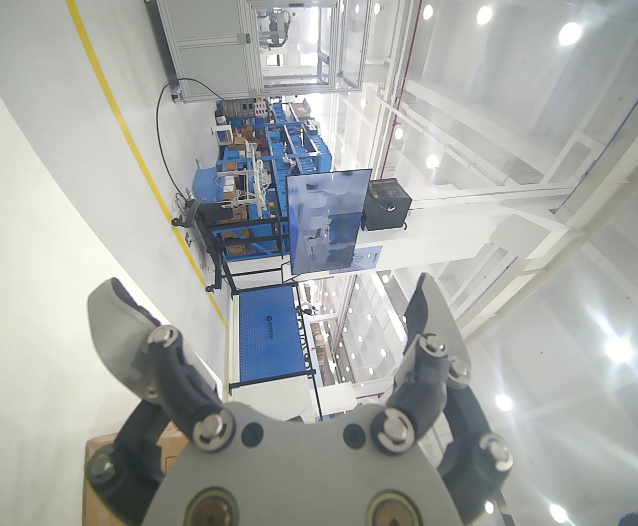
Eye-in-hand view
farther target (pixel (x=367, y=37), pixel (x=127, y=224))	pixel (x=367, y=37)
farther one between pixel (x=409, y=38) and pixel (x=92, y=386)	pixel (x=409, y=38)
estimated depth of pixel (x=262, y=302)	3.88 m
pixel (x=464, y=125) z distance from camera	4.24 m
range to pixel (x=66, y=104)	0.98 m
